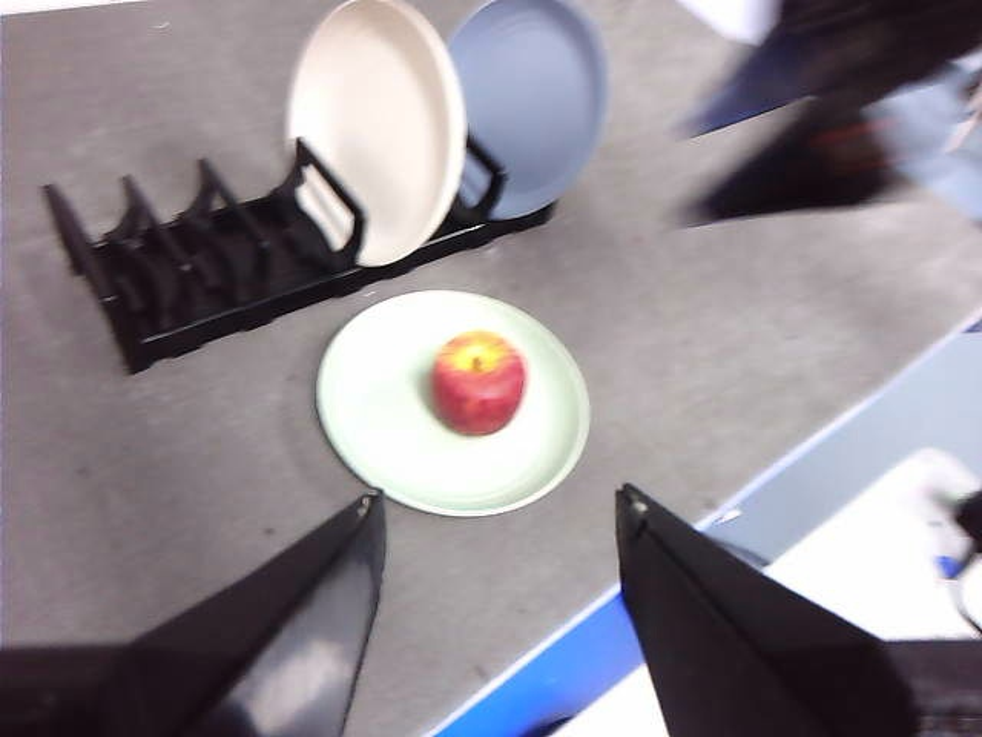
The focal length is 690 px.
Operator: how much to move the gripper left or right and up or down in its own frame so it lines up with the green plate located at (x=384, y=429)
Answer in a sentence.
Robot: In the gripper's frame, pointing the fingers straight at the green plate located at (x=384, y=429) calls for a shift of 0.087 m left and 0.148 m down.
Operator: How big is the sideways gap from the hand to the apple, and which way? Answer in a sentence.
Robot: With respect to the gripper tips, the lateral displacement of the apple is 0.016 m left.
